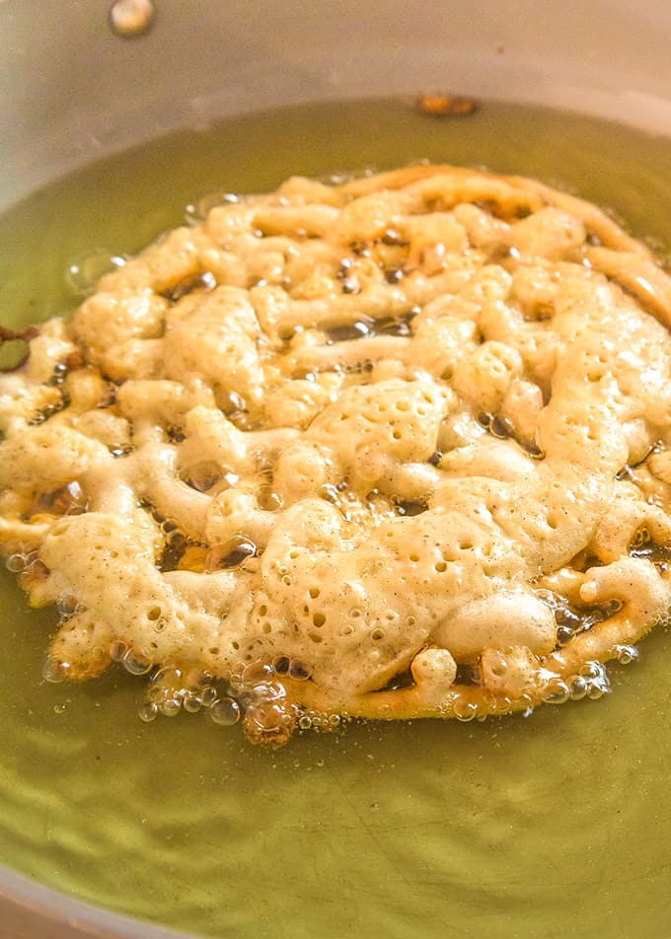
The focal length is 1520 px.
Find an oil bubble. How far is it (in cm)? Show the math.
Pixel: (91, 270)
Endpoints: (68, 285), (119, 254)
Span in pixels = √((119 − 68)² + (285 − 254)²) = 60 px
Real span ≈ 1.5 cm
Distance = focal length × real span ÷ span in pixels = 1520 × 1.5 ÷ 60 = 38.0 cm
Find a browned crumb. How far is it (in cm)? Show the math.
Pixel: (446, 106)
Endpoints: (415, 104), (479, 107)
Span in pixels = √((479 − 415)² + (107 − 104)²) = 64 px
Real span ≈ 1.8 cm
Distance = focal length × real span ÷ span in pixels = 1520 × 1.8 ÷ 64 = 42.8 cm
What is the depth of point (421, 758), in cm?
30.2
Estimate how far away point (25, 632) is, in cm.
32.0
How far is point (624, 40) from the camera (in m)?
0.419
